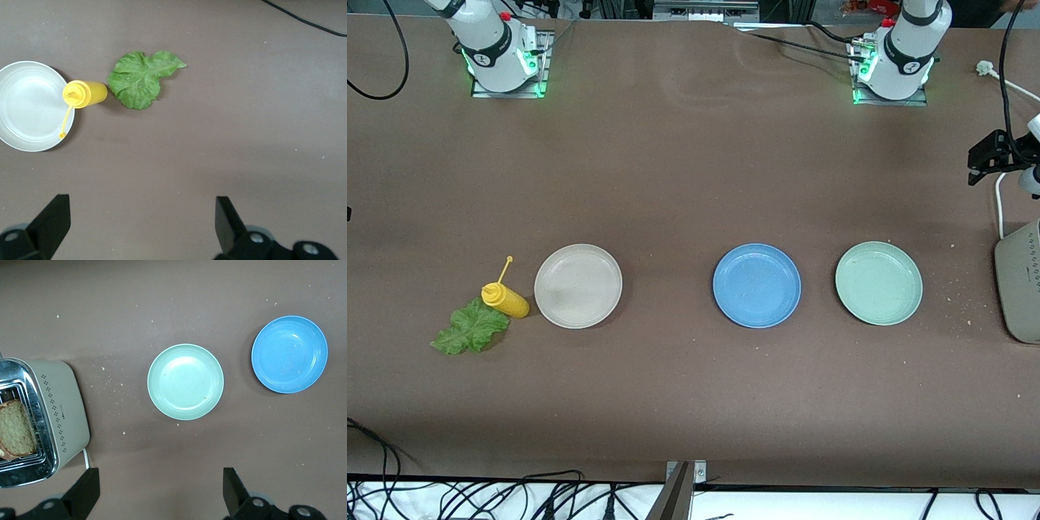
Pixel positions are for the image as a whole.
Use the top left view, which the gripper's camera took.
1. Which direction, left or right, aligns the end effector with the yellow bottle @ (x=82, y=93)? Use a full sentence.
To line up with the yellow bottle @ (x=82, y=93), the gripper must shift left.
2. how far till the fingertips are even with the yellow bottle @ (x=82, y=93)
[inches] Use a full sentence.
Along the tool axis, the yellow bottle @ (x=82, y=93) sits beyond the tool tip by 9.9 inches.
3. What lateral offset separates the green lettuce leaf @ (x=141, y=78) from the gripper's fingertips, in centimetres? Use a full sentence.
Taken left-right from the claw, the green lettuce leaf @ (x=141, y=78) is located 2.9 centimetres to the left.
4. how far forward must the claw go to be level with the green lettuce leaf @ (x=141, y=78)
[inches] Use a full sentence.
Measured along the approach axis, the fingertips are short of the green lettuce leaf @ (x=141, y=78) by 15.2 inches.
